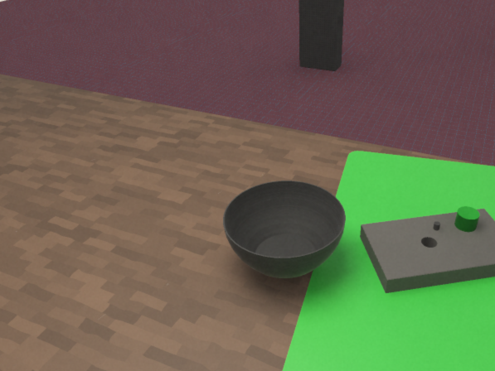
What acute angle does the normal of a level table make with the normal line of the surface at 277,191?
Approximately 77°.
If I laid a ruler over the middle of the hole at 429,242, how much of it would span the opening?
Approximately 0.015 m.
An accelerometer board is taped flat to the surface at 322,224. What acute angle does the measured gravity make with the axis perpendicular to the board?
Approximately 57°.
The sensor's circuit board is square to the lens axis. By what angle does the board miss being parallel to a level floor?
Approximately 55°.
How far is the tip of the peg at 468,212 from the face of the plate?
Approximately 0.016 m.
